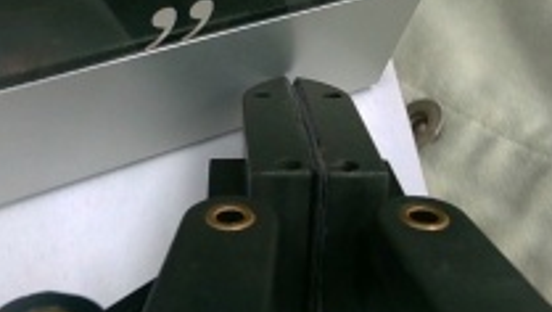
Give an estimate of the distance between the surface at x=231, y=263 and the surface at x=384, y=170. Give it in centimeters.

2.5 centimetres

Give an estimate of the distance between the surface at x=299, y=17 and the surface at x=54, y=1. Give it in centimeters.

3.5 centimetres

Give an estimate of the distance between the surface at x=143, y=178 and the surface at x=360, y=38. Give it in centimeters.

4.7 centimetres

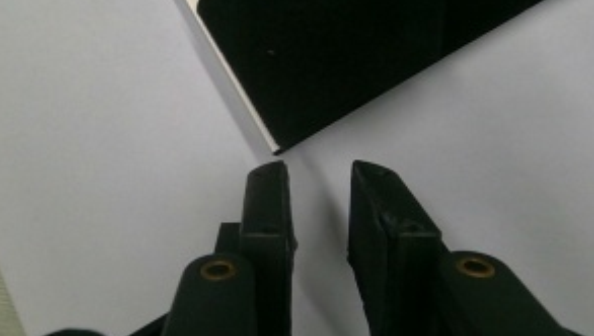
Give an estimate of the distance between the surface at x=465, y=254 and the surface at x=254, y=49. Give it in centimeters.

8.2 centimetres

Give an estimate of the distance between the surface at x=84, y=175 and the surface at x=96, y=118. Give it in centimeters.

1.7 centimetres

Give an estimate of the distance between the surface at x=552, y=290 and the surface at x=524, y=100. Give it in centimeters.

5.1 centimetres

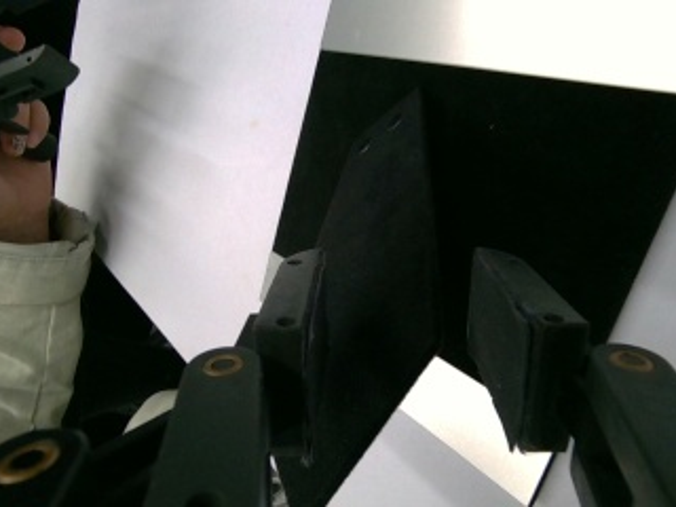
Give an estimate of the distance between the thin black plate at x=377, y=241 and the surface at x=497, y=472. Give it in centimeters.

9.7 centimetres

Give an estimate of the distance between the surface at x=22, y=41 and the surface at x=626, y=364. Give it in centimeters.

39.7 centimetres

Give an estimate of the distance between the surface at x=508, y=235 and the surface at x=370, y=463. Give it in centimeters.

11.6 centimetres

